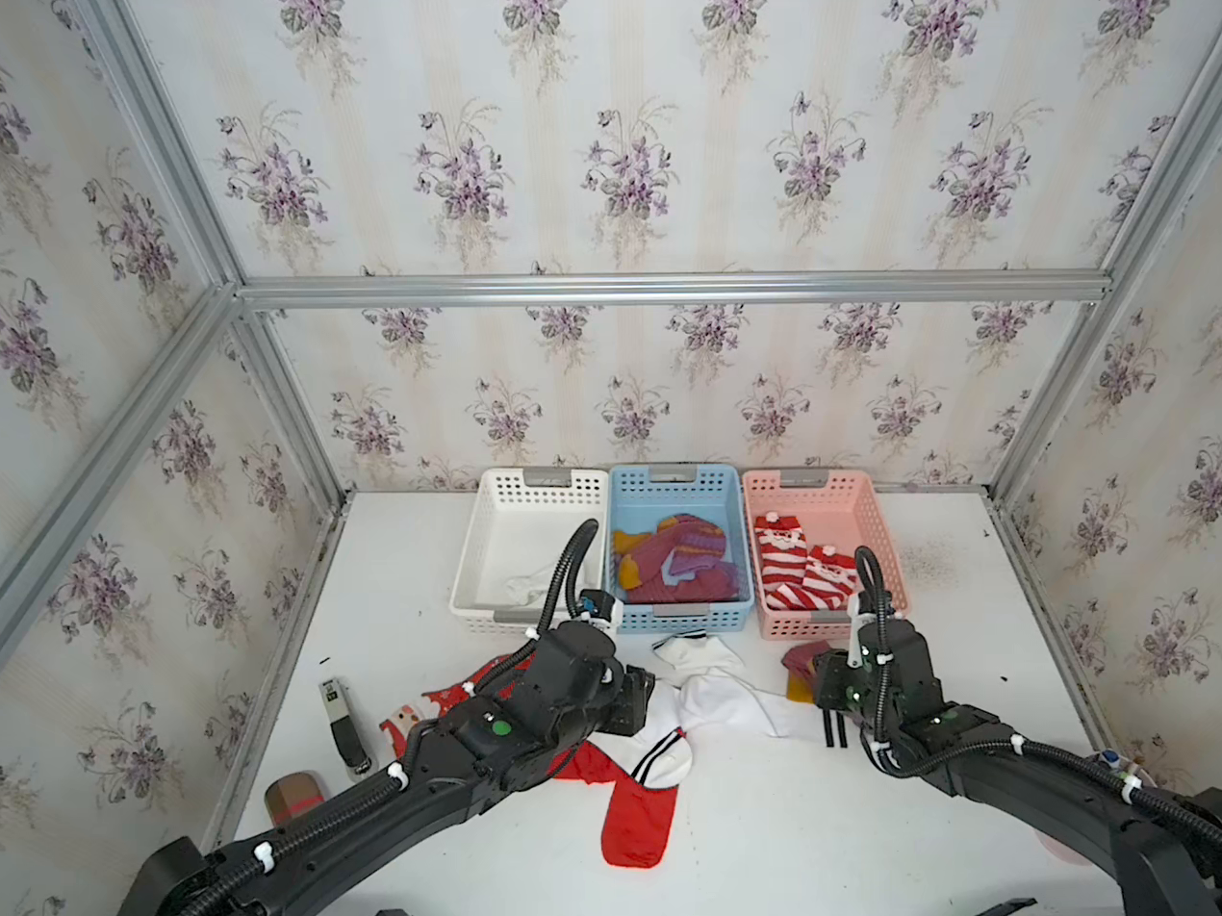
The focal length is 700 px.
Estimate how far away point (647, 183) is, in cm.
89.7
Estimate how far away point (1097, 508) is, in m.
1.040
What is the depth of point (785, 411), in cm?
115.9
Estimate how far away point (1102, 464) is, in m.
1.026
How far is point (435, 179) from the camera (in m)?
0.877
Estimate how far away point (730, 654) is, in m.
1.004
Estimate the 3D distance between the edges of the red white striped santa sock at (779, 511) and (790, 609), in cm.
19.9
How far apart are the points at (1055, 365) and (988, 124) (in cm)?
37.7
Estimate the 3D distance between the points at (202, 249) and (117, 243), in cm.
12.7
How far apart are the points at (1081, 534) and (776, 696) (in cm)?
54.4
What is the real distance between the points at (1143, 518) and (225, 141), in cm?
124.6
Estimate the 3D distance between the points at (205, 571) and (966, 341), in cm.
112.3
